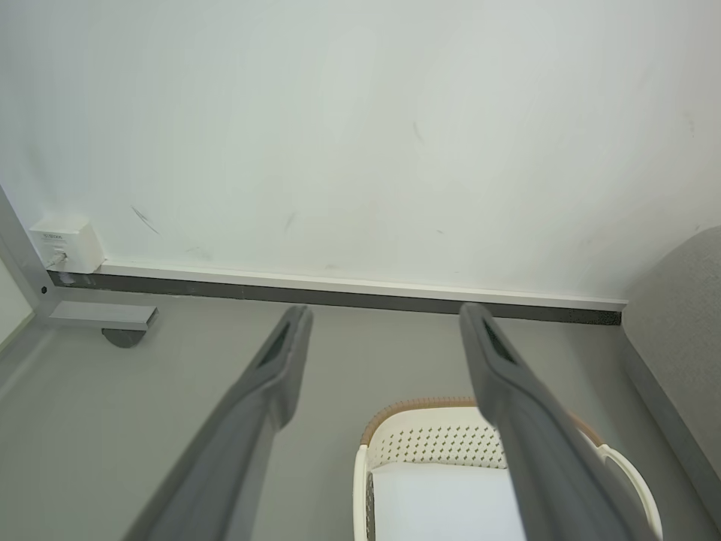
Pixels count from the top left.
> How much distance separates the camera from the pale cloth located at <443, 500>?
Depth: 0.438 meters.
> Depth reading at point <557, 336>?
That's 0.761 meters.
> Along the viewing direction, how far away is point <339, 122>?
Approximately 0.576 meters.
